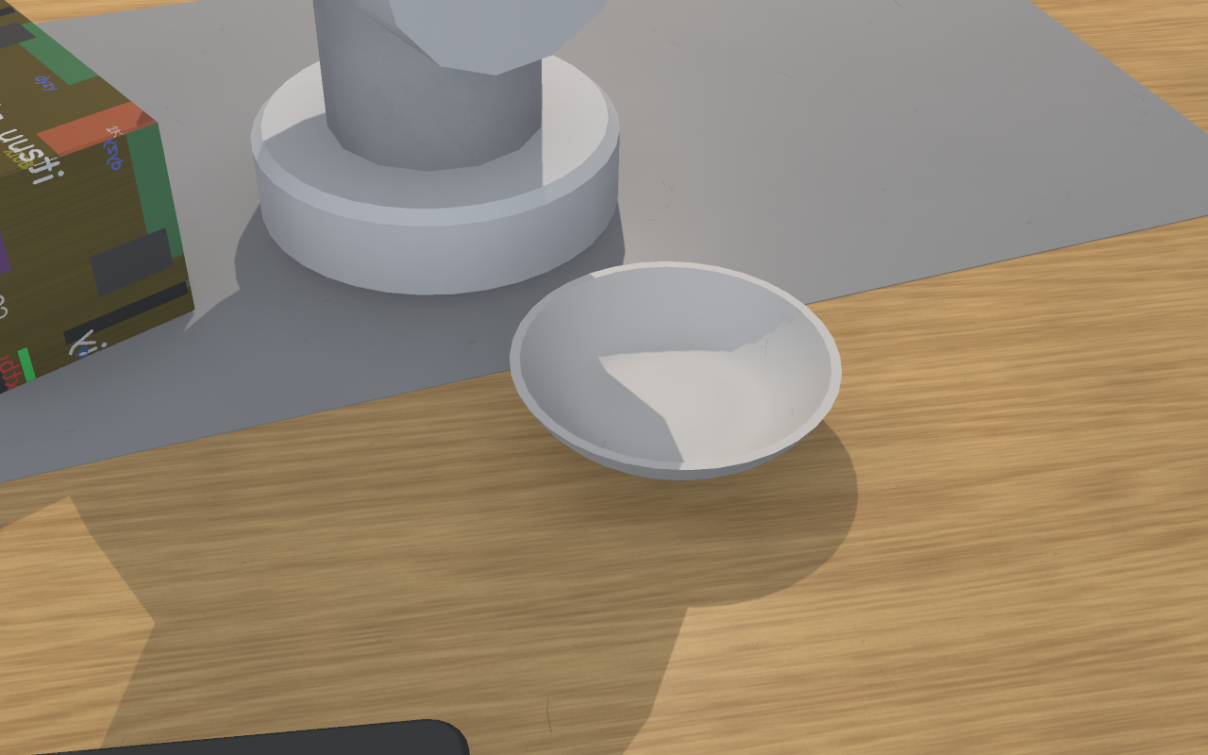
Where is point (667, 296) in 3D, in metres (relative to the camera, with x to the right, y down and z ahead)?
(0.020, -0.026, 0.471)

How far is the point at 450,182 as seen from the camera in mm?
483

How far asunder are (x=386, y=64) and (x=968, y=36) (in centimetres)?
29.5

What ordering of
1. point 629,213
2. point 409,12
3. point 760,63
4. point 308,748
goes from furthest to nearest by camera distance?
point 760,63 > point 629,213 > point 409,12 > point 308,748

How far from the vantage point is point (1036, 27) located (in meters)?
0.654

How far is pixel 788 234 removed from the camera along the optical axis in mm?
525

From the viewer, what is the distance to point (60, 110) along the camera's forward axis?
0.443 meters

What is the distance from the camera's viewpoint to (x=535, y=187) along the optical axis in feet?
1.580

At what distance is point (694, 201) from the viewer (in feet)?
1.775

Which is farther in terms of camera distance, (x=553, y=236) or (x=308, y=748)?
(x=553, y=236)

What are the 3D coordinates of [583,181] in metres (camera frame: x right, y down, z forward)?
(-0.007, -0.065, 0.491)

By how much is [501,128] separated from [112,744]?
23.3 cm

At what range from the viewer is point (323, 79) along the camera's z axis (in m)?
0.497

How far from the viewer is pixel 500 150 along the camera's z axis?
1.621ft

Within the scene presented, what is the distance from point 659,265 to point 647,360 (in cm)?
3.1

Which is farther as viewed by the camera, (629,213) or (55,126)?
(629,213)

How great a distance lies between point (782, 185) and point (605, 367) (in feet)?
0.433
